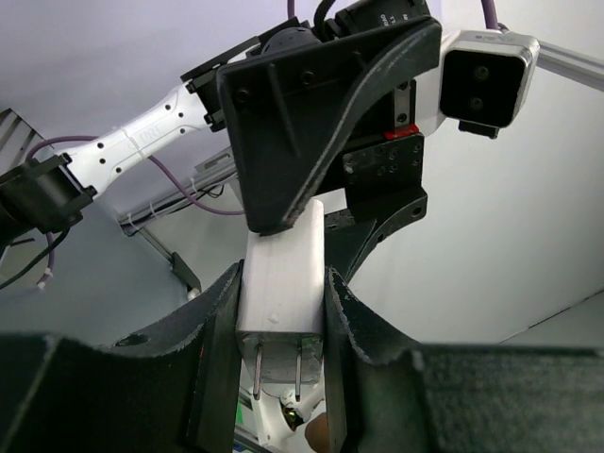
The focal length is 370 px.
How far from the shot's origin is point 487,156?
1071mm

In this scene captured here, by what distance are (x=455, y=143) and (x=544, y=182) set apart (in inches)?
17.33

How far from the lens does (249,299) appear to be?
117mm

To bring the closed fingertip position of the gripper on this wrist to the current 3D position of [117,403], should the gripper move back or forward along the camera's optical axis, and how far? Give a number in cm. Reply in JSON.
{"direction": "back", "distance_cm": 10.4}

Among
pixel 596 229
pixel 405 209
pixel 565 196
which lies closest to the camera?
pixel 405 209

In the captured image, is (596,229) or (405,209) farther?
(596,229)

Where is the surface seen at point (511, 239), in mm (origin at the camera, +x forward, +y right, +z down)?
(1369, 786, 39)

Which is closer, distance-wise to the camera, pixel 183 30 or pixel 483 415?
pixel 483 415

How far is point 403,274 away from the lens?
4.390 feet

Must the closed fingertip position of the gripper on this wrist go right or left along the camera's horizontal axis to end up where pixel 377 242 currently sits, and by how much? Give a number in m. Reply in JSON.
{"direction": "right", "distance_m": 0.052}

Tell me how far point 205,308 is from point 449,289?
1538 millimetres

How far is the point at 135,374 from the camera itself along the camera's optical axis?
0.045m

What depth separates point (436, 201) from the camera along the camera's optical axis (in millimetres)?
1136

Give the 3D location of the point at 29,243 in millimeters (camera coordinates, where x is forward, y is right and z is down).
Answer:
(539, -400, 22)

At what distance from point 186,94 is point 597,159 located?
134.2cm

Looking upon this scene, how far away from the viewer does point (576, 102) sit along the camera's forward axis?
1.025 meters

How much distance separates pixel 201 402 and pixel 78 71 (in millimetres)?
739

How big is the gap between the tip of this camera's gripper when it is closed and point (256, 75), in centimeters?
8.5

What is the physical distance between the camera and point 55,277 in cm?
55.5

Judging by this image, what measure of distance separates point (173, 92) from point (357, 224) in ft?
1.316

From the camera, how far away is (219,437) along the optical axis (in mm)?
87

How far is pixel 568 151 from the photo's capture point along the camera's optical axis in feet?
3.757

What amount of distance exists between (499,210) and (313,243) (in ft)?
4.280

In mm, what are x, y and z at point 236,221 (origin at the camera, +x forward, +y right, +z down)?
(1033, -179, -21)

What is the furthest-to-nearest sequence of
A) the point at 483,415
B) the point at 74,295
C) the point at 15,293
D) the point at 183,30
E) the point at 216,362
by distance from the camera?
1. the point at 183,30
2. the point at 74,295
3. the point at 15,293
4. the point at 216,362
5. the point at 483,415

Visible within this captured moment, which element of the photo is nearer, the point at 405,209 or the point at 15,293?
the point at 405,209

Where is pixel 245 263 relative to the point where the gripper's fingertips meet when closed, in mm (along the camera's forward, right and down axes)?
(-22, -13, -6)
